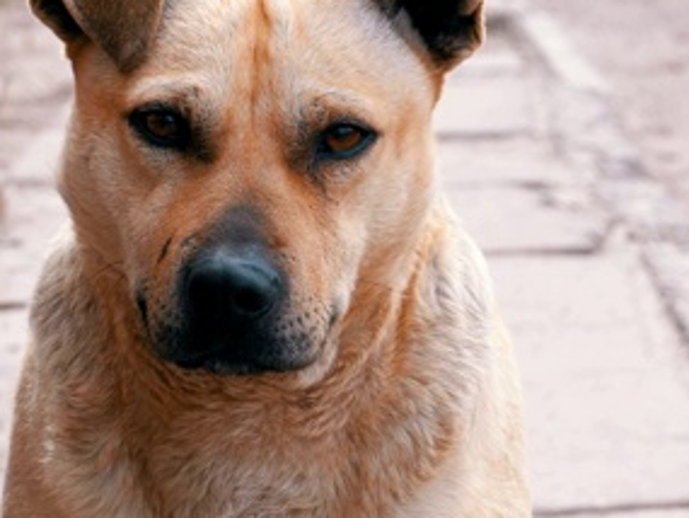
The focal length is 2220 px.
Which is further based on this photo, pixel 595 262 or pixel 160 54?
pixel 595 262

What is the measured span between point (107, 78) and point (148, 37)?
0.34 ft

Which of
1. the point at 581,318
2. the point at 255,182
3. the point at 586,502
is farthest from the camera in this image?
the point at 581,318

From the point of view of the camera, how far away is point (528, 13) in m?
10.7

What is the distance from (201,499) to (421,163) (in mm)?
642

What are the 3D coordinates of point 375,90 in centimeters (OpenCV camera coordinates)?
(5, -26, 349)

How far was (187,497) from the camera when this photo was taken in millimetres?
3507

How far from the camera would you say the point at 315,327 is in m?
3.32

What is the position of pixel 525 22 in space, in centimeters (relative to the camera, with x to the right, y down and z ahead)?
(85, -110, 1044)

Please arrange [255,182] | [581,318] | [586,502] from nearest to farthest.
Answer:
1. [255,182]
2. [586,502]
3. [581,318]

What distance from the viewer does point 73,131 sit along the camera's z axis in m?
3.59

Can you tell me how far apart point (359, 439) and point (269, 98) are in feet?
1.89

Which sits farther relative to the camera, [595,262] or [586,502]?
[595,262]

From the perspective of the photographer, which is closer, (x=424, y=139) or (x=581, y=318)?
(x=424, y=139)

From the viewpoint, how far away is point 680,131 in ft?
29.7

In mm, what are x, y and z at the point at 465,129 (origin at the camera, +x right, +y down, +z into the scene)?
(461, -495, 8524)

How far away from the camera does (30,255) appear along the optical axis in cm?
713

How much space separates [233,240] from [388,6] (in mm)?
607

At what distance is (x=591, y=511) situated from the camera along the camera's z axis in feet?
17.0

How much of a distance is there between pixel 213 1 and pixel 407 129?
0.37 meters

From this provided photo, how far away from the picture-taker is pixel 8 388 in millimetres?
6032

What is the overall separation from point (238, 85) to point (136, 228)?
27cm

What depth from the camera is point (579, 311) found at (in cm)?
649
